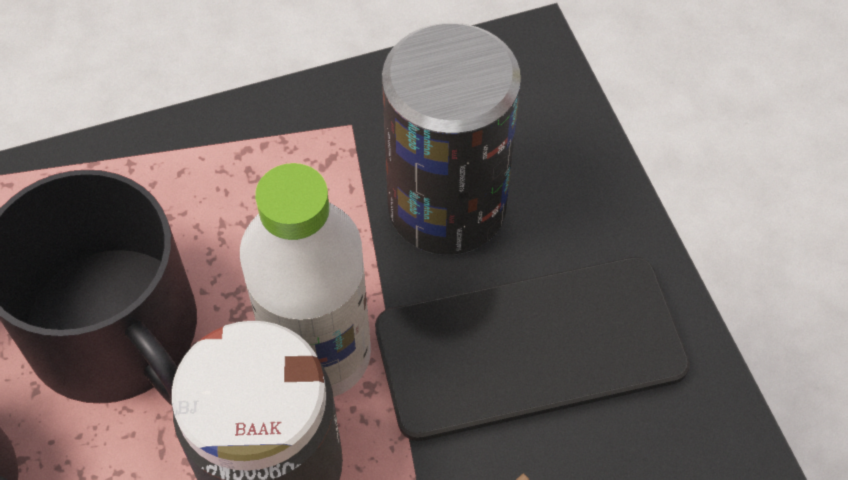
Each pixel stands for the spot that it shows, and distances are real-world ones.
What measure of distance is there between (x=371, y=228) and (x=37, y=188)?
0.588 ft

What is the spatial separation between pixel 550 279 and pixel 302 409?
0.611ft

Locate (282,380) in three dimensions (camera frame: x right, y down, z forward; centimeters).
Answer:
(-6.1, 6.0, 52.1)

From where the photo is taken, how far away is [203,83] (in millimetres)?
1500

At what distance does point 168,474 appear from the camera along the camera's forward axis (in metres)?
0.60

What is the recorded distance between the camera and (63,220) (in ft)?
2.06

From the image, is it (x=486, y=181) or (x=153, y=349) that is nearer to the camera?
(x=153, y=349)

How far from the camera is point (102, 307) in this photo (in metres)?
0.65

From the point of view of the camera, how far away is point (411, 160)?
0.59 m

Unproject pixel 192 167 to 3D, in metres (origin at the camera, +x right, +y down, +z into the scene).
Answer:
(-0.132, -0.041, 0.695)

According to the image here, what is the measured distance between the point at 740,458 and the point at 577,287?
0.12 m

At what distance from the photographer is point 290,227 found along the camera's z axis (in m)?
0.50

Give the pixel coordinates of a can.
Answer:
(449, 135)

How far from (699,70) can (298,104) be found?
905 millimetres

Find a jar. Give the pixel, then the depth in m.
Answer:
(256, 407), 0.515 m

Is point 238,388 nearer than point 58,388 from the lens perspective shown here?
Yes

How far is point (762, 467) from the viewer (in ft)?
1.98

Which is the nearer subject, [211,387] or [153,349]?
[211,387]

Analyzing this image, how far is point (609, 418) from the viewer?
2.026 ft
